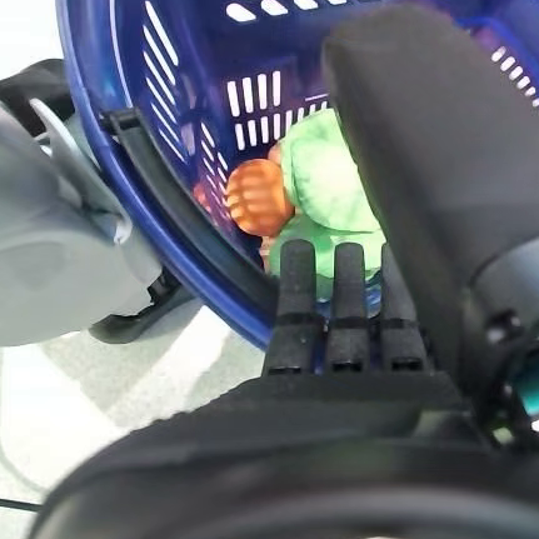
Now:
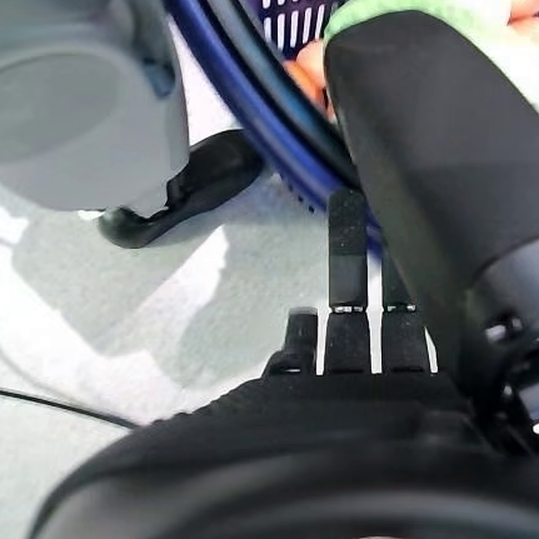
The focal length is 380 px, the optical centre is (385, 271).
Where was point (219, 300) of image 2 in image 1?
[206, 388]
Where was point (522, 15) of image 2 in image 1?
hidden
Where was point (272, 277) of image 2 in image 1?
[258, 359]
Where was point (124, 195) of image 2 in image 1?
[104, 318]
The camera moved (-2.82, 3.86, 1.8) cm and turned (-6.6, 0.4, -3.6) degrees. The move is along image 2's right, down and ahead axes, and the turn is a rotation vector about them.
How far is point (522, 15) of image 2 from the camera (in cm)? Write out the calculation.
Same point in image 1: hidden, so can't triangulate
Depth by eye ≈ 39.4 cm
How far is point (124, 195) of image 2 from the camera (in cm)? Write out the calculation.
Same point in image 1: (104, 318)
Lens distortion: small
Without the rotation = (104, 318) rotated by (6.6, -0.4, 3.6) degrees = (100, 256)
Disparity in y = 256 - 195 = 61 px
Pixels from centre = 256 - 271 = -15 px
Depth = (focal length × move down - pixels from centre × move ahead) / disparity = (380 × 3.86 - (-15) × 1.8) / 61 = (1466.8 - (-27)) / 61 = 1493.8 / 61 = 24.5 cm
